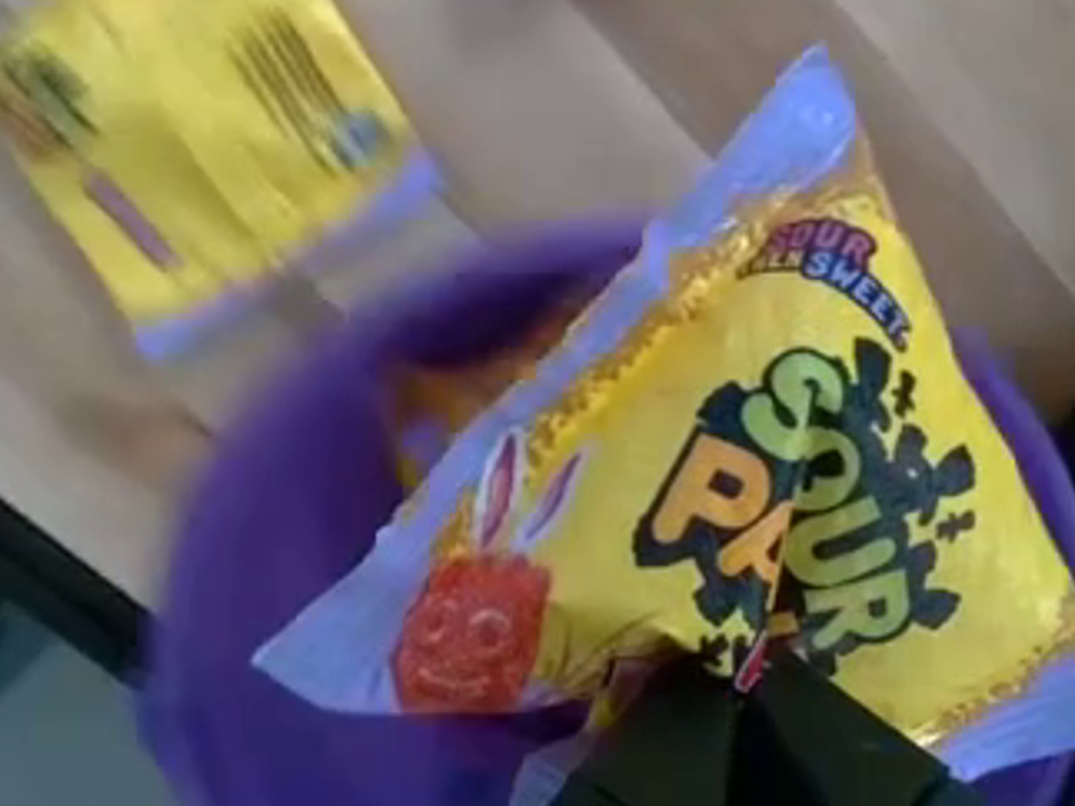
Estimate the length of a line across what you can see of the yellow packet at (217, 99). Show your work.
True size: about 7.5 cm
Edge pixels: (48, 204), (343, 23)
Size in the image = sqrt((343 - 48)^2 + (204 - 23)^2) = 346 px
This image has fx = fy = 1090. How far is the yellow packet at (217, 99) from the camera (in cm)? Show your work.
Distance = focal length * true size / size in the image = 1090 * 7.5 / 346 = 23.6 cm
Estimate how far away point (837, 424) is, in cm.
10.0
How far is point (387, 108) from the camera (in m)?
0.234
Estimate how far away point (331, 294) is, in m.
0.256
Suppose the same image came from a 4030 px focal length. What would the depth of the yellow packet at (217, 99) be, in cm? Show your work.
Distance = focal length * true size / size in the image = 4030 * 7.5 / 346 = 87.4 cm
